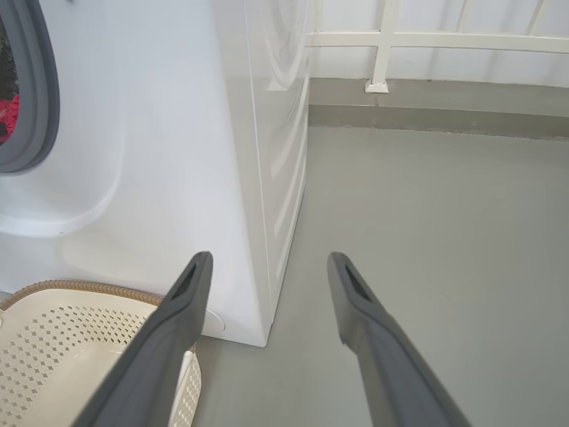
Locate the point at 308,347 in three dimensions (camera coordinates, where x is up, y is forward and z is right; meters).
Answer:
(-0.198, 0.434, 0.035)

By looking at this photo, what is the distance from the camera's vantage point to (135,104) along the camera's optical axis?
0.173 m

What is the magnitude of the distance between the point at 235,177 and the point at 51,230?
0.254 m

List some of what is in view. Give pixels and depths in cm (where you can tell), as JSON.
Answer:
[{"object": "grey rubber ring", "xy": [42, 101]}, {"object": "white railing", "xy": [385, 41], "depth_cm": 82.7}]

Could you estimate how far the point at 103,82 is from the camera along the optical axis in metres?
0.184

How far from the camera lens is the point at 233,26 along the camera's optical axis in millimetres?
155

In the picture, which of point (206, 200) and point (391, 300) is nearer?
point (206, 200)

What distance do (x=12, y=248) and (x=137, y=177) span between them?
11.13 inches

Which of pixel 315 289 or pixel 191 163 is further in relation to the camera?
pixel 315 289

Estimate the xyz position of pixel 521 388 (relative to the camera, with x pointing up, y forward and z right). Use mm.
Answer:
(-231, 394, 312)

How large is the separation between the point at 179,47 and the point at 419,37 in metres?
0.885

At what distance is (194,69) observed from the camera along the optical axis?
153mm

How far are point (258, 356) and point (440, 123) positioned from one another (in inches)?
31.10

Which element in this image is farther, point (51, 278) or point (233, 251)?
point (51, 278)

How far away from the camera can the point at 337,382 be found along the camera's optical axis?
400mm

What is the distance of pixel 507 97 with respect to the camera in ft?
2.849

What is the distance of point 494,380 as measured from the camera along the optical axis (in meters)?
0.402

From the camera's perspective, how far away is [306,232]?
0.594 meters
